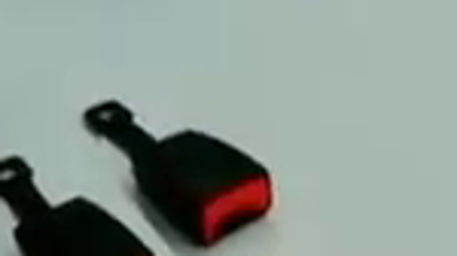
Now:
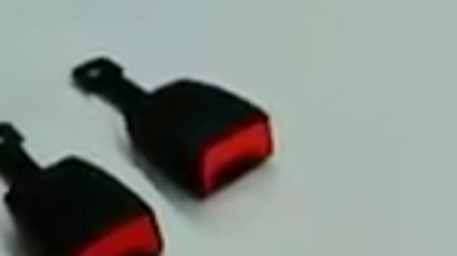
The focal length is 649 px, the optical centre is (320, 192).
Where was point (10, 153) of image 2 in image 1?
[21, 188]
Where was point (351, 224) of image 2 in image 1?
out of view
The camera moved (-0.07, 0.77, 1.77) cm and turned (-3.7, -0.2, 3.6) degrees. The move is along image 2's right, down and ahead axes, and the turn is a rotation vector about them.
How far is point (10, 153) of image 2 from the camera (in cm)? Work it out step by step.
In image 1: (21, 188)
Lens distortion: too large to triangulate
Depth by eye ≈ 34.2 cm
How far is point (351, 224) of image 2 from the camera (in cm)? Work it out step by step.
In image 1: out of view, so can't triangulate
Depth by eye ≈ 31.9 cm
